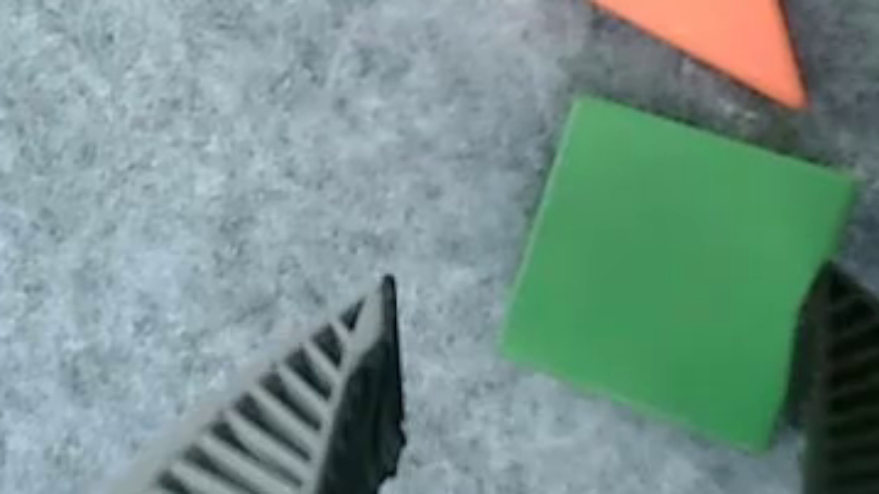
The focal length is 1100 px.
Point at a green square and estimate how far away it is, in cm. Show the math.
Location: (679, 245)
Edges: (629, 404), (718, 137)
Apparent size = √((718 − 629)² + (404 − 137)²) = 281 px
Actual size ≈ 3.5 cm
Distance from the camera = focal length × actual size / apparent size = 1100 × 3.5 / 281 = 13.7 cm
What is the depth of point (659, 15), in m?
0.137
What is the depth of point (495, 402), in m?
0.150
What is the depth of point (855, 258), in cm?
13.9
